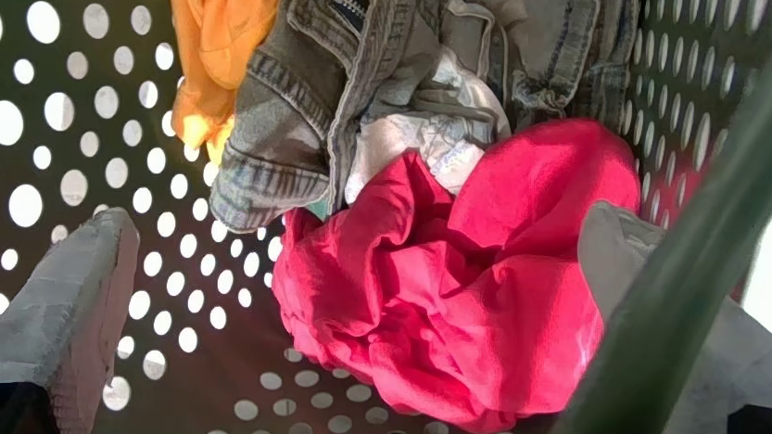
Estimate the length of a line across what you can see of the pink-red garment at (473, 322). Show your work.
True span ~ 13.3 cm
Edges: (445, 190), (496, 430)
Span in pixels = sqrt((496 - 445)**2 + (430 - 190)**2) = 245 px
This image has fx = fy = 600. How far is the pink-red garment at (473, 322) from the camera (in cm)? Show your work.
Depth = focal length * true span / span in pixels = 600 * 13.3 / 245 = 32.6 cm
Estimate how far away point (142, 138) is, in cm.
31.7
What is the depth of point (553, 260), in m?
0.288
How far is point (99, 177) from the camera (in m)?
0.295
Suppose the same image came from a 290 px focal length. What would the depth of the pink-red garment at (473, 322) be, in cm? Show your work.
Depth = focal length * true span / span in pixels = 290 * 13.3 / 245 = 15.7 cm
